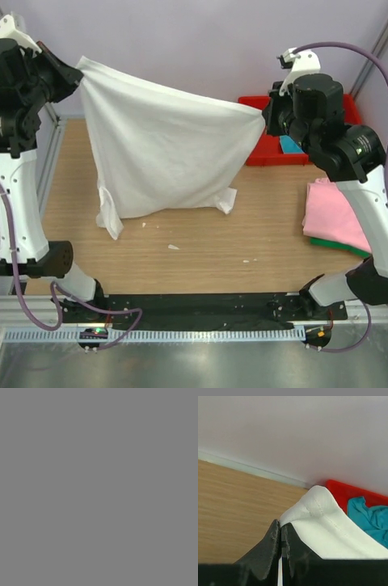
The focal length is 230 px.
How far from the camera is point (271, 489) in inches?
30.79

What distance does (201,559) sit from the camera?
22.63 inches

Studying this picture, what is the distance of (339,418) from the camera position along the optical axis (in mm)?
599

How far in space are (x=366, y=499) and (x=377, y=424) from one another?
41.8 centimetres

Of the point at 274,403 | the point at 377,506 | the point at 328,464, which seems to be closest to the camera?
the point at 274,403

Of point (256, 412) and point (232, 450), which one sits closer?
point (256, 412)

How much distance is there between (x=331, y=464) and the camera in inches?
30.79

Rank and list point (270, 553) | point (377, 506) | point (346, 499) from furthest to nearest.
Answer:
point (377, 506) > point (346, 499) > point (270, 553)

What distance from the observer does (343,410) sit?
575 mm

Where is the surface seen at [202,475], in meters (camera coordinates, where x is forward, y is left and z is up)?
(0.670, 0.267, 0.046)

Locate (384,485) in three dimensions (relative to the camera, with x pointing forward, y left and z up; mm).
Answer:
(912, -360, 24)

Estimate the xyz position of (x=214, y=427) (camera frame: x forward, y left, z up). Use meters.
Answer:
(0.615, 0.212, 0.173)

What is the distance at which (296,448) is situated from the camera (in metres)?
0.70

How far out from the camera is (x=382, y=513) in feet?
3.21

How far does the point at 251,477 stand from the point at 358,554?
24.32 inches

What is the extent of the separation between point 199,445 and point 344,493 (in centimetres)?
55.6

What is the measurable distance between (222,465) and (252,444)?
12.2 cm

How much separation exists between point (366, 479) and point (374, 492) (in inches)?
4.62

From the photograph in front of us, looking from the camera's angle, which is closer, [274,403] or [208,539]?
[274,403]

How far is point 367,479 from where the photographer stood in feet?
2.88

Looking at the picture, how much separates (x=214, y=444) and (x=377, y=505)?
720 millimetres

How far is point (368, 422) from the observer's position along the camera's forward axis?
61.1 centimetres

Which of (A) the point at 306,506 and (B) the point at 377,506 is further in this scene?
(B) the point at 377,506
